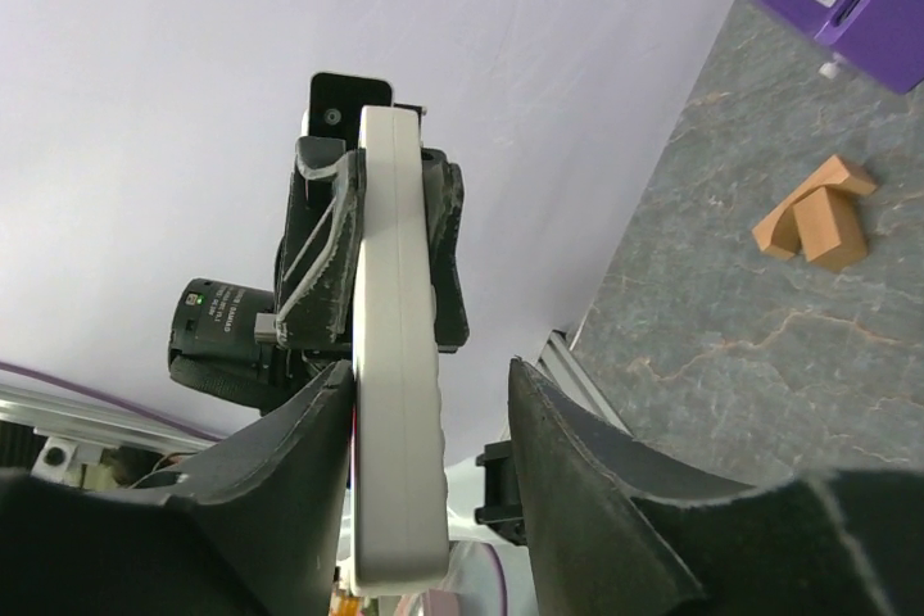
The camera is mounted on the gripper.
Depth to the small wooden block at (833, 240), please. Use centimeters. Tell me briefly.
Somewhere near 35.7 cm.
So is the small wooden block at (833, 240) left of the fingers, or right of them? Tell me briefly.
right
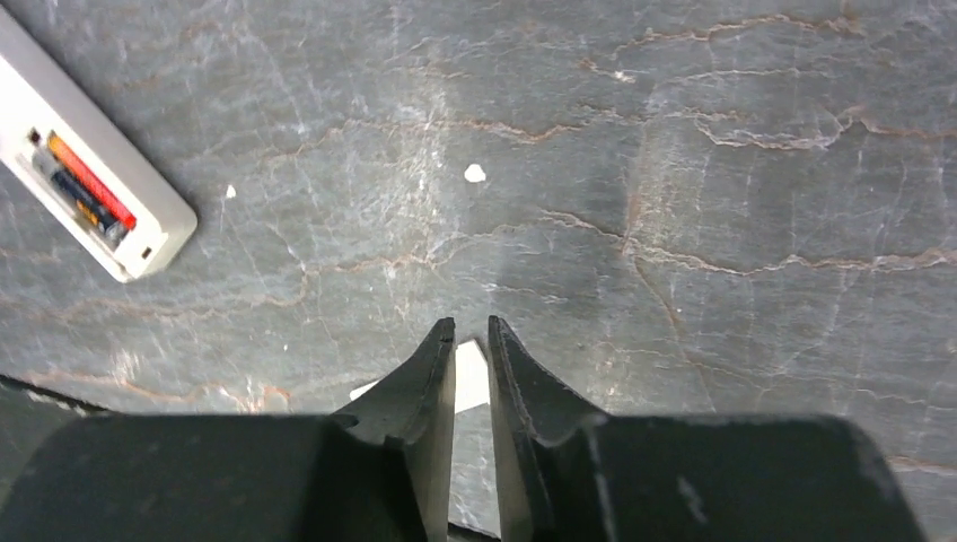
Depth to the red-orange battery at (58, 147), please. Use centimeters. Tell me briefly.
Somewhere near 17.9 cm.
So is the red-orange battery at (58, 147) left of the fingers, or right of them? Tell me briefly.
left
